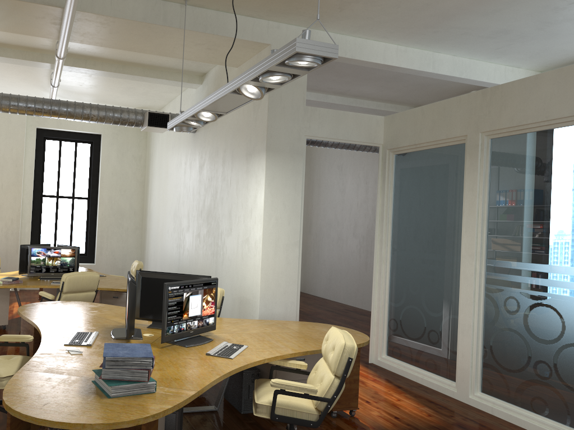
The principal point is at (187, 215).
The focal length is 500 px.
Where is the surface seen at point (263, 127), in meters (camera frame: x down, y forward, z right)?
(-1.13, 6.44, 0.98)

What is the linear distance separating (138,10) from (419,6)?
10.6ft

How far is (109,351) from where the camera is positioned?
124 inches

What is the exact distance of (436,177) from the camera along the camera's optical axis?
238 inches

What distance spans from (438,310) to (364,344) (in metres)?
1.70

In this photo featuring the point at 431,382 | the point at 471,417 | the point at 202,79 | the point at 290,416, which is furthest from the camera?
the point at 202,79

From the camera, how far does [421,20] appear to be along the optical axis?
6128mm

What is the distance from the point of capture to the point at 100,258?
12.6 meters

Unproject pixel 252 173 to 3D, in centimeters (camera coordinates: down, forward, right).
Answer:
(-55, 667, 87)

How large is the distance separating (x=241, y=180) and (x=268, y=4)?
2.31 m

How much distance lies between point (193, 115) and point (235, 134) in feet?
8.05

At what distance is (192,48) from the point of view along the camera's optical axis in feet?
21.8

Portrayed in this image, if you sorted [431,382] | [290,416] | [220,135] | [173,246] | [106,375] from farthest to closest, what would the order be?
[173,246]
[220,135]
[431,382]
[290,416]
[106,375]

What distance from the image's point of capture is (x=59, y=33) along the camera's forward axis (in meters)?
6.34

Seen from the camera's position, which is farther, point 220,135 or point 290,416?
point 220,135

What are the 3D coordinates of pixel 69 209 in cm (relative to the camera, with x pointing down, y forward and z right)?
(-21, 2007, -476)

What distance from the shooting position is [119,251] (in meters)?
12.7

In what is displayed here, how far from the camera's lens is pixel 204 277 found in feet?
16.2

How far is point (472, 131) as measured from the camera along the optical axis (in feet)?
18.0

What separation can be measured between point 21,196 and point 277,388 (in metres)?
9.26

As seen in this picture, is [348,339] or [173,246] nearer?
[348,339]

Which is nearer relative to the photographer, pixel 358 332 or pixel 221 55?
pixel 358 332

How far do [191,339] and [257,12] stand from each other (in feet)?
13.3
